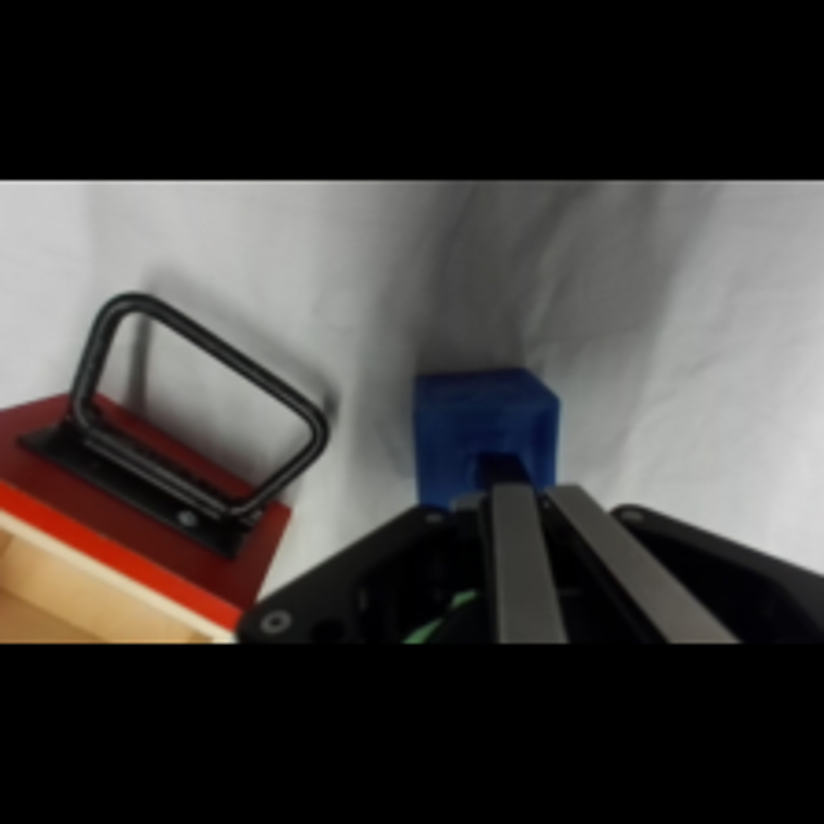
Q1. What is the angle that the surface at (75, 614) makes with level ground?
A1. 6°

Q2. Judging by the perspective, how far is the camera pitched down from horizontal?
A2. 73°

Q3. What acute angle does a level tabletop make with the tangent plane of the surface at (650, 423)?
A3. 0°

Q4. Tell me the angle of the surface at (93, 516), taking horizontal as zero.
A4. 87°

